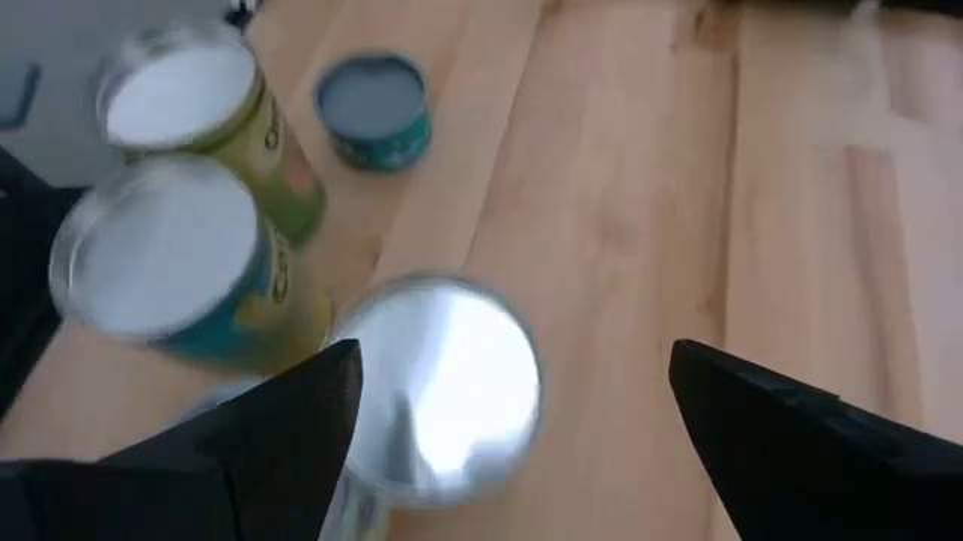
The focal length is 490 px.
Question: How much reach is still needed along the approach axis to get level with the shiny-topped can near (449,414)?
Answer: Roughly 2.1 centimeters ahead of the tips.

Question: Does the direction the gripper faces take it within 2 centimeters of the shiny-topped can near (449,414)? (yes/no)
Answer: no

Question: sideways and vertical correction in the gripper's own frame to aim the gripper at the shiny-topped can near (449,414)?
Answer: Move the gripper 1.9 centimeters left and 3.1 centimeters down.

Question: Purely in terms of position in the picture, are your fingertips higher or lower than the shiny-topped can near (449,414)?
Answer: In the picture, the fingertips appear higher than the shiny-topped can near (449,414).

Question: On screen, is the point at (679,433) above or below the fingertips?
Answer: The point at (679,433) appears below the fingertips in the photo.

